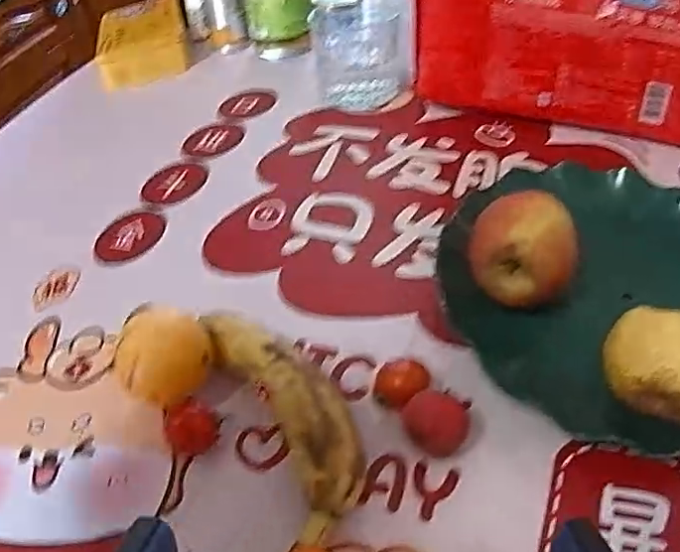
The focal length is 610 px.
From the camera, how far is point [493, 481], in m?

approx. 0.282 metres

Tell me which of point [176, 343] and point [304, 241] is more distant from the lens.

point [304, 241]

Tell me how far into the scene point [379, 446] sits, measured from the camera. Give it in m.

approx. 0.301 metres

depth of point [544, 384]
Give it in m.

approx. 0.305 metres

